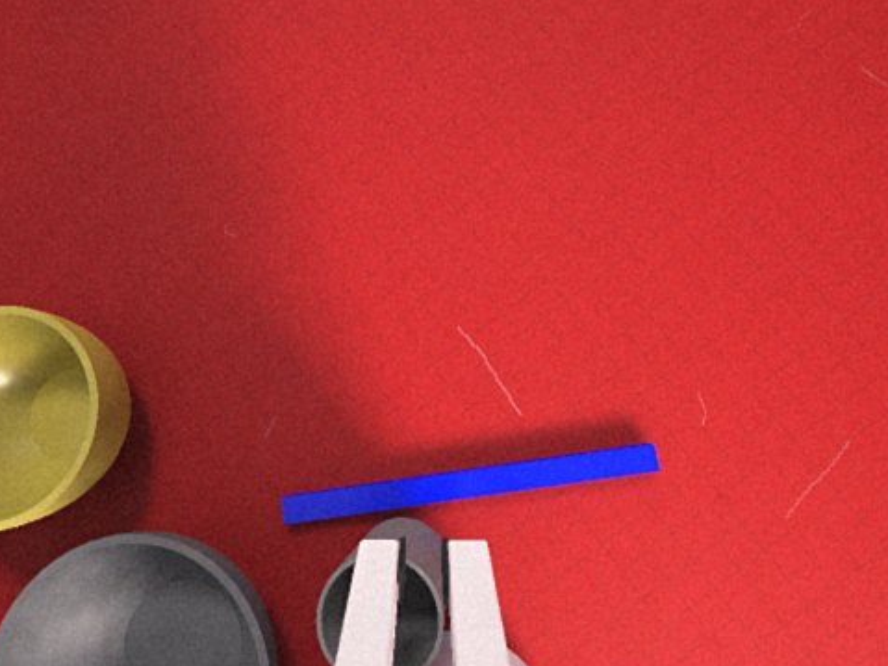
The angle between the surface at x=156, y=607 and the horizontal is 0 deg.
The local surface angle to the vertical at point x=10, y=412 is 46 deg.
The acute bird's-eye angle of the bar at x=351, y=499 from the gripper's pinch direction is 9 deg.
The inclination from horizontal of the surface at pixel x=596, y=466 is 0 deg.
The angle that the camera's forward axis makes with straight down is 9 deg.
